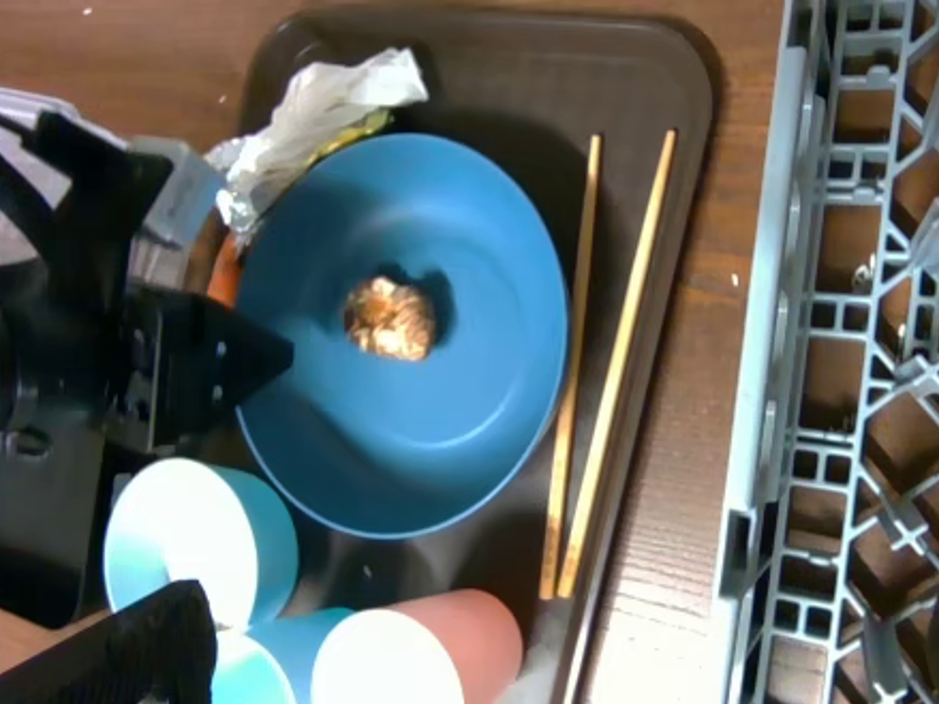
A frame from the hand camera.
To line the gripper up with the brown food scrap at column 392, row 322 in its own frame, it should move 10 centimetres left and 5 centimetres down.
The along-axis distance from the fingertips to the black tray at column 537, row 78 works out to 34 centimetres.
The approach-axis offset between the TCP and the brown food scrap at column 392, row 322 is 28 centimetres.
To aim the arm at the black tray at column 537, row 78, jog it 2 centimetres left and 6 centimetres up.
